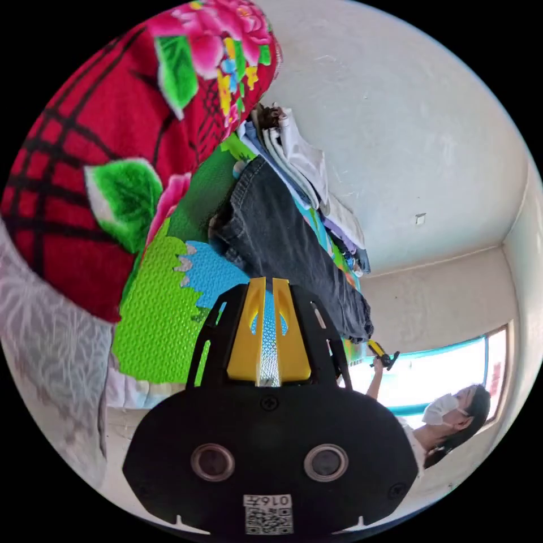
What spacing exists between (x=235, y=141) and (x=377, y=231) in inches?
63.59

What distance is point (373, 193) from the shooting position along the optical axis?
103.5 centimetres

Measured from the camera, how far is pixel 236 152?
0.356 meters

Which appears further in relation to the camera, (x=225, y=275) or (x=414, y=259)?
(x=414, y=259)

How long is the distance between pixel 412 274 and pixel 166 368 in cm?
290.6

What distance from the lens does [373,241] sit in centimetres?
161.4

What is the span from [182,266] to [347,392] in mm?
248

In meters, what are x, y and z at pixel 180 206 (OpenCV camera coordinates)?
(-0.156, -0.117, 0.225)

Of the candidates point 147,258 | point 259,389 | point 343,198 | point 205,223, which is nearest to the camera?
point 259,389

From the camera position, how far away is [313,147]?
0.650 metres

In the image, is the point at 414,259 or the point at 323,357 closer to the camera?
the point at 323,357

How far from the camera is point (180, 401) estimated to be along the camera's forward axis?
4.3 centimetres

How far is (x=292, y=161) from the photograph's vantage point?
1.619 feet

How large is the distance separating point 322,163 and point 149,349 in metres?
0.890

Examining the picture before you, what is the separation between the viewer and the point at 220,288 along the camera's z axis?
26.6 centimetres

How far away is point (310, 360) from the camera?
68mm

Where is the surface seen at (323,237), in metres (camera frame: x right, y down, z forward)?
(0.269, -0.219, 0.850)

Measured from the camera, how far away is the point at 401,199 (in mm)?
1010

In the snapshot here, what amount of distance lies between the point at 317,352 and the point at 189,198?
0.975ft

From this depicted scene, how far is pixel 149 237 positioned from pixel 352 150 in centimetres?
115.9

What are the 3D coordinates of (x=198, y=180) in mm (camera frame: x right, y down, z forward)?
(-148, -187, 257)

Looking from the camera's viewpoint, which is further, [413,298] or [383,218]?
[413,298]

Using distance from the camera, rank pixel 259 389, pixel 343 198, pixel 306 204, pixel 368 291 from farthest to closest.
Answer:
1. pixel 368 291
2. pixel 343 198
3. pixel 306 204
4. pixel 259 389
